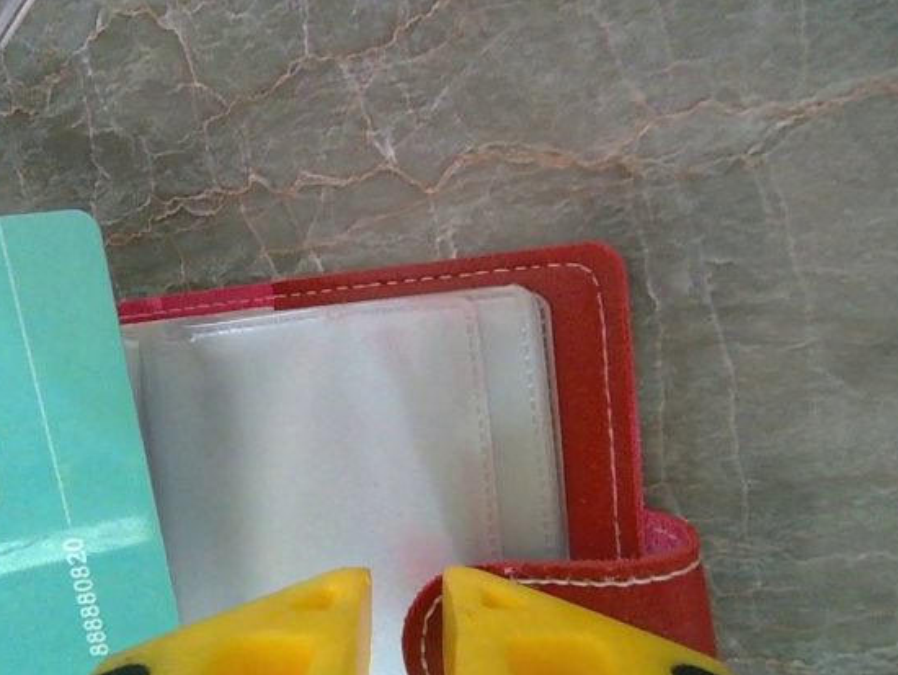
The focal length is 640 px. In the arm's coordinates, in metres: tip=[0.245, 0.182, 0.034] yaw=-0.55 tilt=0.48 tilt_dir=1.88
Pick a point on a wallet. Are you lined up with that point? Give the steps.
Wallet: at (408, 420)
Spot straight below the gripper: (409, 597)
Offset right in the image ~ -0.003 m
Offset up in the image ~ 0.025 m
Image right, in the arm's axes = (cos(yaw), sin(yaw)) = (cos(-0.55), sin(-0.55)) = (0.853, -0.523)
Image up, in the arm's axes = (-sin(yaw), cos(yaw)) = (0.523, 0.853)
Move = offset right * image right + offset up * image up = -0.003 * (0.853, -0.523) + 0.025 * (0.523, 0.853) = (0.011, 0.023) m
Goal = tip + move = (0.245, 0.182) + (0.011, 0.023) = (0.256, 0.205) m
Distance to move = sqrt(0.011**2 + 0.023**2) = 0.025 m
Lined up (within 0.02 m)? 0.025 >= 0.02, so no
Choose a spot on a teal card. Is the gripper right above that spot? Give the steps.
Teal card: at (20, 549)
Spot straight below the gripper: (409, 597)
Offset right in the image ~ -0.049 m
Offset up in the image ~ 0.010 m
Image right, in the arm's axes = (cos(yaw), sin(yaw)) = (cos(-0.55), sin(-0.55)) = (0.853, -0.523)
Image up, in the arm's axes = (-sin(yaw), cos(yaw)) = (0.523, 0.853)
Move = offset right * image right + offset up * image up = -0.049 * (0.853, -0.523) + 0.010 * (0.523, 0.853) = (-0.037, 0.034) m
Goal = tip + move = (0.245, 0.182) + (-0.037, 0.034) = (0.208, 0.216) m
Distance to move = sqrt((-0.037)**2 + 0.034**2) = 0.050 m
Lined up (within 0.02 m)? 0.050 >= 0.02, so no
